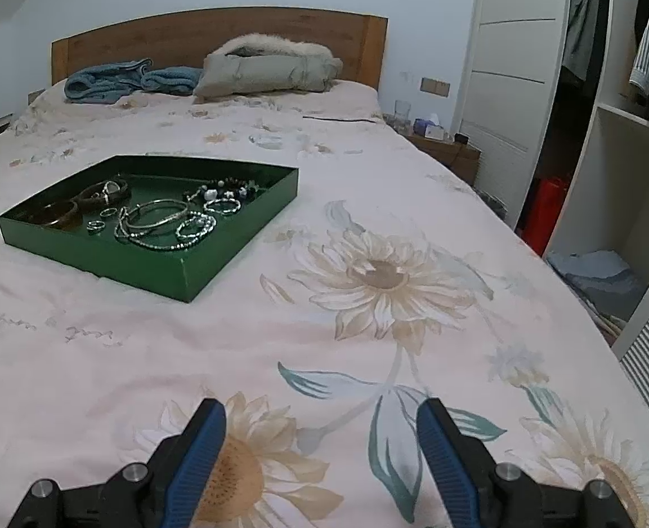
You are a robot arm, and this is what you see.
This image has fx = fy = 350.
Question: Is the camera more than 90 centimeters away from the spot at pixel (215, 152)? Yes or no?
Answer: No

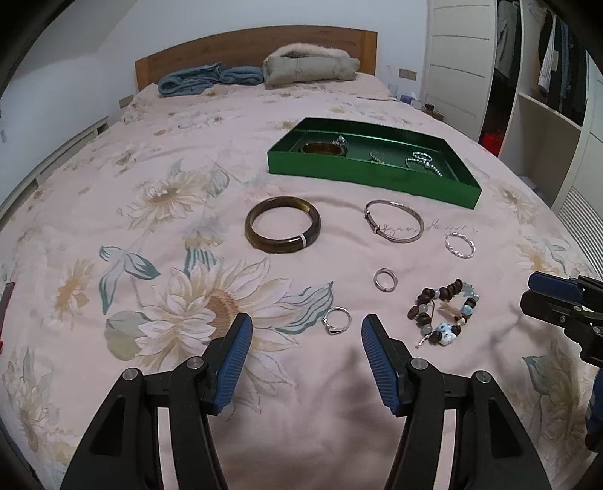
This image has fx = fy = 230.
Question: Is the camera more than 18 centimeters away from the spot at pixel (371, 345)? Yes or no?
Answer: No

